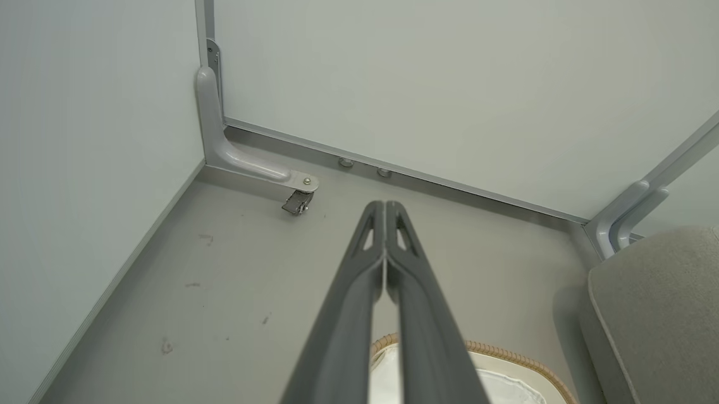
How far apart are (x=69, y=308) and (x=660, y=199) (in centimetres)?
108.6

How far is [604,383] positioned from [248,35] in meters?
0.852

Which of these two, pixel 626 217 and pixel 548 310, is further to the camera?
pixel 626 217

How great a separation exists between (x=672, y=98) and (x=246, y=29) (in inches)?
30.81

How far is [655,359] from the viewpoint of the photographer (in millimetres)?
410

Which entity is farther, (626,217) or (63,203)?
(626,217)

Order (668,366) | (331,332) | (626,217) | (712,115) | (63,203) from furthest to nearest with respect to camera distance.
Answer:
(626,217) → (712,115) → (668,366) → (63,203) → (331,332)

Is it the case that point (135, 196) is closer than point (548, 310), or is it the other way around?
point (135, 196)

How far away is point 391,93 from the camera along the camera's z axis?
57.6 cm

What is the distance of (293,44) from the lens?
530mm

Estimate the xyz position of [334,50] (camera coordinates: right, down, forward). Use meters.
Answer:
(-0.042, -0.265, 0.528)

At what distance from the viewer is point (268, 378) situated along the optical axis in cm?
44.0

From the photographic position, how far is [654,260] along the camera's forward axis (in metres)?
0.450

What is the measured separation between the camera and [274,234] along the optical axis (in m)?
0.593

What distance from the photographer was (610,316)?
493mm

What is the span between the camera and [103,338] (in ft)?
1.384

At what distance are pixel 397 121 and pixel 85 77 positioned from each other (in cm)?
47.6

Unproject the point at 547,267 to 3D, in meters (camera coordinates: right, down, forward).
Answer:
(0.455, 0.157, 0.717)

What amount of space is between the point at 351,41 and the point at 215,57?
24.6 cm

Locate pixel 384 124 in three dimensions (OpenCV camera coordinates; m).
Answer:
(0.053, -0.160, 0.626)

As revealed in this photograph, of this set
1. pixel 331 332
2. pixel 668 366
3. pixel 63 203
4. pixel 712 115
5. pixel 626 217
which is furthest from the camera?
pixel 626 217

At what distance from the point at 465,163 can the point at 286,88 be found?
0.407m

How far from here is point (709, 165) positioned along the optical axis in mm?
607
